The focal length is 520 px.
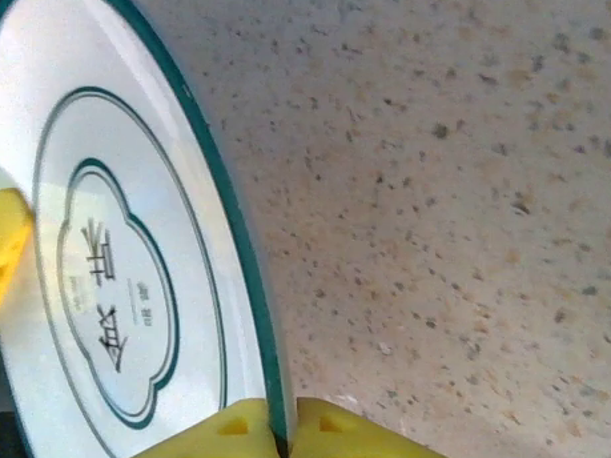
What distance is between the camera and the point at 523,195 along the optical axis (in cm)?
10.3

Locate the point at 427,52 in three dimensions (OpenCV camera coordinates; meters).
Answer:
(0.026, -0.038, 0.115)

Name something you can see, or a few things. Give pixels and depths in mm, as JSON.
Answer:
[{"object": "plate", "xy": [101, 256], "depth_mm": 156}]

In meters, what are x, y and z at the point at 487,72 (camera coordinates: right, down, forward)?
(0.035, -0.031, 0.104)

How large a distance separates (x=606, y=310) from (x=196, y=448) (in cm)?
7.4

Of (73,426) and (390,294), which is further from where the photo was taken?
(73,426)

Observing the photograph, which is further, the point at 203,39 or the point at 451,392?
the point at 203,39

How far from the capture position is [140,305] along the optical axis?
5.69 inches

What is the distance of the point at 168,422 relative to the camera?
0.14 metres

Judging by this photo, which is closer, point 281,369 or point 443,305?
point 281,369

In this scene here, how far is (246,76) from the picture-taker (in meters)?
0.18

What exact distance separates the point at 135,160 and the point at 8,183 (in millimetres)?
91

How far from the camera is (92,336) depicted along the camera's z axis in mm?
172

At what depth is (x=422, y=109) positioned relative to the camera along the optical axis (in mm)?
119

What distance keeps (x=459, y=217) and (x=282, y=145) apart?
0.232 feet

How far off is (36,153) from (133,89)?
0.07 meters

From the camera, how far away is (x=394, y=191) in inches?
5.18

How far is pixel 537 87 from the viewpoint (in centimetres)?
9.6
